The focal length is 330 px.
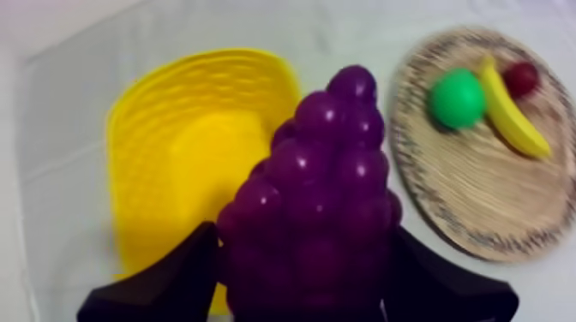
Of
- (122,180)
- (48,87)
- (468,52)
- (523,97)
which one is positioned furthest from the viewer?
(48,87)

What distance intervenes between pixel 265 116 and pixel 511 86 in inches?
13.30

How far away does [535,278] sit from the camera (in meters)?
0.324

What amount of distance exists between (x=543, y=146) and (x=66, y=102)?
27.46 inches

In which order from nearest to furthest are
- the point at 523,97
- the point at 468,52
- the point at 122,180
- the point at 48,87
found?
1. the point at 122,180
2. the point at 523,97
3. the point at 468,52
4. the point at 48,87

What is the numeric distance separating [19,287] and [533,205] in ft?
2.436

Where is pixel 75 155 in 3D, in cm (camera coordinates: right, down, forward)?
(-30.9, -1.2, 41.1)

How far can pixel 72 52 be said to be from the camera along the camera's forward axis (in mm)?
461

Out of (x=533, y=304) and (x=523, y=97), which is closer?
(x=533, y=304)

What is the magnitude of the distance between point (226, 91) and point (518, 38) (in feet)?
1.511

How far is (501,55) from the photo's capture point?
0.397 m

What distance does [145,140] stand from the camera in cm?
35.0

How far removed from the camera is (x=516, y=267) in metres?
0.332

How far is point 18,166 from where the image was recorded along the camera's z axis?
0.417 m

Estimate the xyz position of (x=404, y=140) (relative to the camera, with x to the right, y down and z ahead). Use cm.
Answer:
(13.7, -2.7, 37.5)

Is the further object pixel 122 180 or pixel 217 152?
pixel 217 152

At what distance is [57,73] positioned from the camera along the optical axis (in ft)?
1.489

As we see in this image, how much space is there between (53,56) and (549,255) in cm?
84.7

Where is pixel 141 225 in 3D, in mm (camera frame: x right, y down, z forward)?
(-146, 62, 303)

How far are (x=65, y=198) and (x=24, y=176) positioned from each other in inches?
4.41

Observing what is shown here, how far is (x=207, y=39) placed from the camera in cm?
44.2

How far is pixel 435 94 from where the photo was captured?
35.6cm
